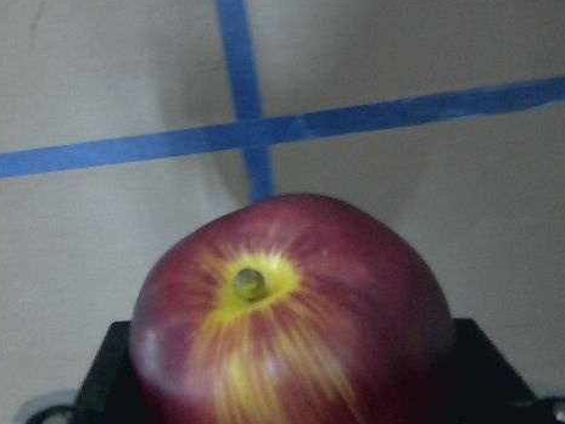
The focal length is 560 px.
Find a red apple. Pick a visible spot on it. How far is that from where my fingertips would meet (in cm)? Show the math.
Where the fingertips would meet: pixel (289, 339), depth ~ 16.0 cm
Red apple: pixel (292, 313), depth ~ 11.7 cm
Forward = object depth - fingertip depth = 11.7 - 16.0 = -4.3 cm
Right of the fingertips ~ -0.3 cm
Down from the fingertips ~ -2.1 cm
Distance = sqrt(forward**2 + right**2 + down**2) = sqrt((-4.3)**2 + (-0.3)**2 + (-2.1)**2) = 4.8 cm
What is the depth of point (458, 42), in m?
0.182
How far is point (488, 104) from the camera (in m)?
0.187
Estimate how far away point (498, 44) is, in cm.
18.1
